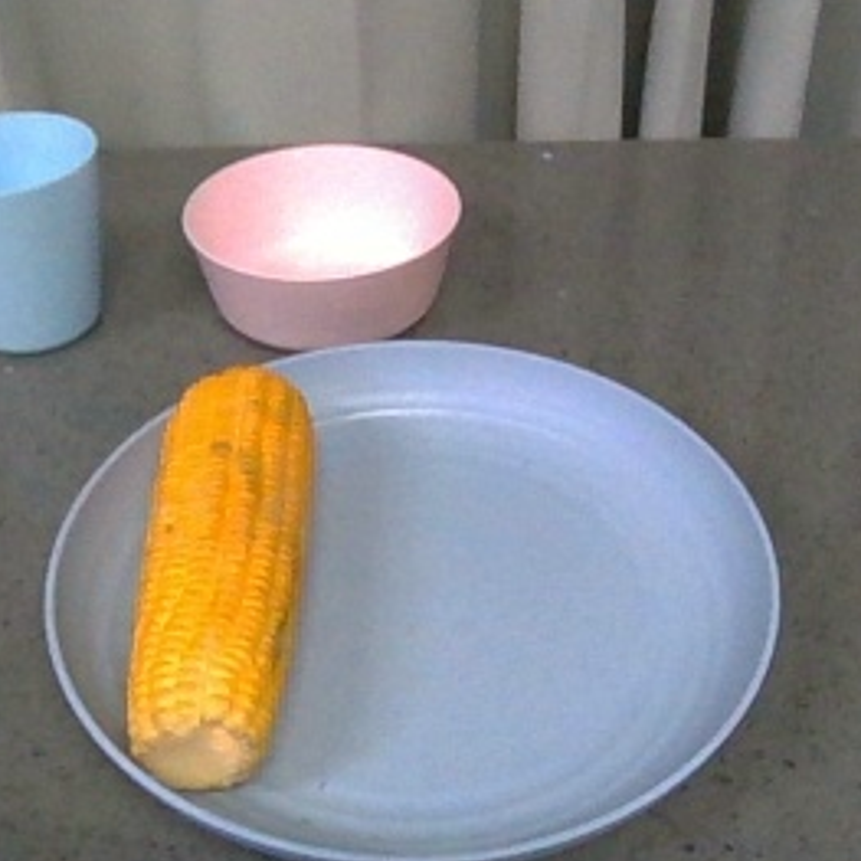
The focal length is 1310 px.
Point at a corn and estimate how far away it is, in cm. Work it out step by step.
Location: (220, 581)
Edges: (141, 568), (300, 588)
Size in pixels = √((300 - 141)² + (588 - 568)²) = 160 px
Real size ≈ 4.7 cm
Depth = focal length · real size / size in pixels = 1310 · 4.7 / 160 = 38.5 cm
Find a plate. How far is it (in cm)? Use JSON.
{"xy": [541, 574], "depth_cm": 43.0}
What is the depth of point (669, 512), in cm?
44.0
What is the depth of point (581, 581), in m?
0.426
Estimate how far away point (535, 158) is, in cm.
70.8
